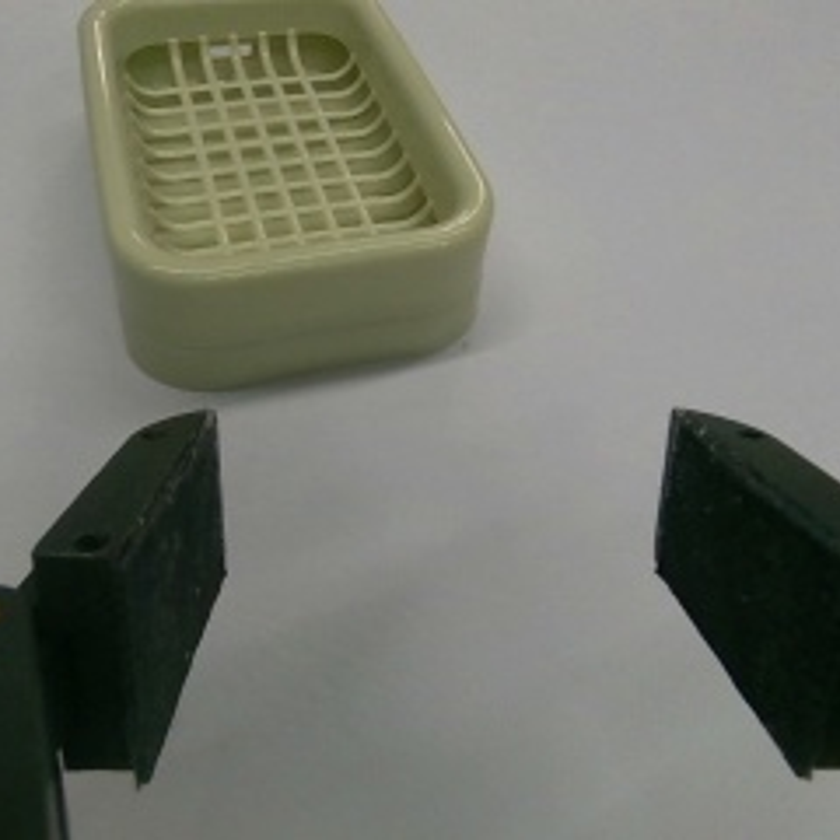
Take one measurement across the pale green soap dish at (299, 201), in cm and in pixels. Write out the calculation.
Physical size: about 8.3 cm
Edges: (106, 204), (461, 143)
Size in pixels = sqrt((461 - 106)^2 + (204 - 143)^2) = 360 px
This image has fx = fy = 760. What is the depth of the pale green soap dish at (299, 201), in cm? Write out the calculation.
Distance from the camera = focal length * physical size / size in pixels = 760 * 8.3 / 360 = 17.5 cm
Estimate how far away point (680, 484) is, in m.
0.096
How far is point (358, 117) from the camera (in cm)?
21.3
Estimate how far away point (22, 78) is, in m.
0.242
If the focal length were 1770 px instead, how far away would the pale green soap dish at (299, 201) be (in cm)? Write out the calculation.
Distance from the camera = focal length * physical size / size in pixels = 1770 * 8.3 / 360 = 40.8 cm
